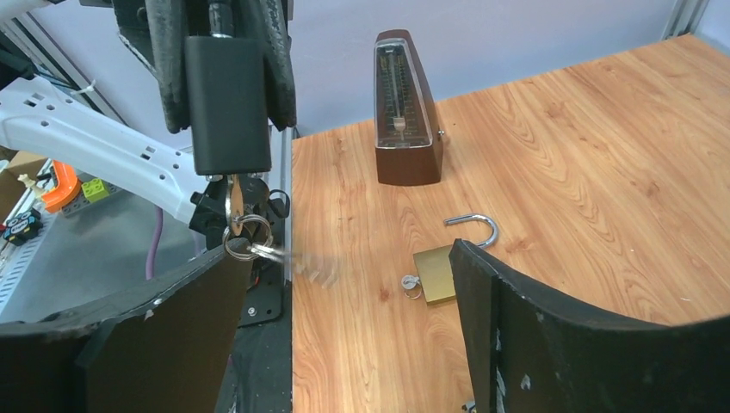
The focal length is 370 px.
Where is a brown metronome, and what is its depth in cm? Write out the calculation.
Location: (409, 145)
Endpoints: (406, 30), (410, 185)
Size in pixels = sqrt((410 - 406)**2 + (185 - 30)**2) = 155 px
Actual size ~ 20.5 cm
Depth = focal length * actual size / size in pixels = 370 * 20.5 / 155 = 48.9 cm
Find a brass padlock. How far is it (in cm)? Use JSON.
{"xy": [432, 260], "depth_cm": 43.6}
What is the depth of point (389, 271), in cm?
45.7
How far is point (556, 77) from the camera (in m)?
0.625
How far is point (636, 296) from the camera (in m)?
0.373
